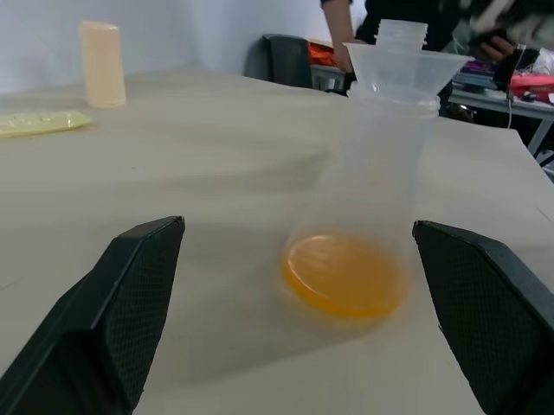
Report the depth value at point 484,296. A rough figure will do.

3 inches.

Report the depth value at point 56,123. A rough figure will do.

17 inches.

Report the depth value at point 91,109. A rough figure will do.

20 inches.

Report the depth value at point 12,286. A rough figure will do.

8 inches.

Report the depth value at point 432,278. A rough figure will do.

4 inches.

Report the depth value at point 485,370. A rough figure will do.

3 inches.

